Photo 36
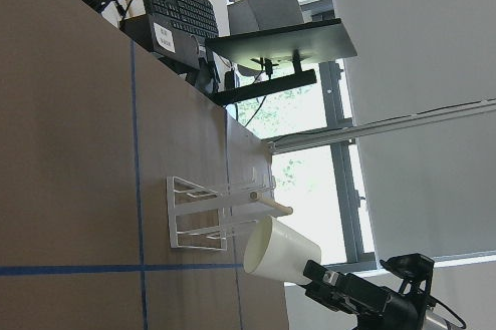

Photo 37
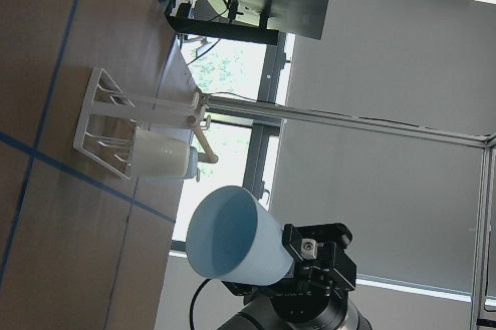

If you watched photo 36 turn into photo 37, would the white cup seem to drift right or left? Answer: Left
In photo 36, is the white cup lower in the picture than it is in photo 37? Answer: Yes
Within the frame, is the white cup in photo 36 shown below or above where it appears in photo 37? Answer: Below
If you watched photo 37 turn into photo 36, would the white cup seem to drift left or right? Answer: Right
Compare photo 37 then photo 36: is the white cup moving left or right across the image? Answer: Right
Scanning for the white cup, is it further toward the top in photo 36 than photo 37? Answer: No
